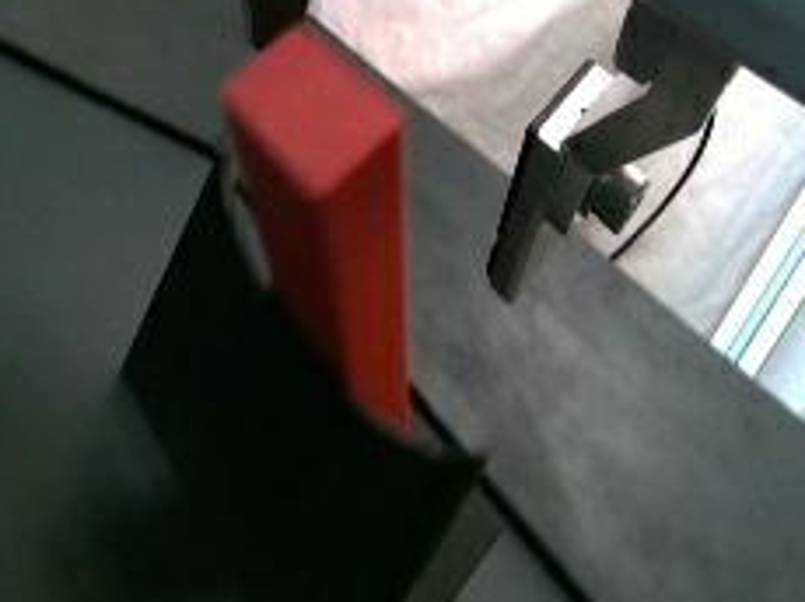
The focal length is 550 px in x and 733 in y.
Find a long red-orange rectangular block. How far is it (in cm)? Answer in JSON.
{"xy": [320, 148], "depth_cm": 12.0}
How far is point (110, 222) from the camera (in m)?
0.293
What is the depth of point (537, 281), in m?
0.440
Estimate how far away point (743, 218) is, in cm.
50.0
